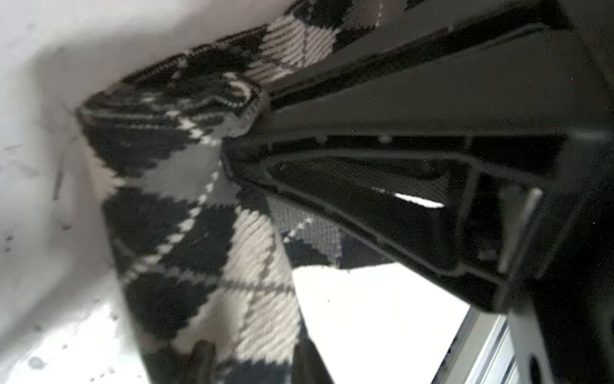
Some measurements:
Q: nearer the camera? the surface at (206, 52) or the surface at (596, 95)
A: the surface at (596, 95)
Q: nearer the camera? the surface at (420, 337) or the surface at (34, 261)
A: the surface at (34, 261)
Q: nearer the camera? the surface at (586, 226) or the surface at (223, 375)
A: the surface at (586, 226)
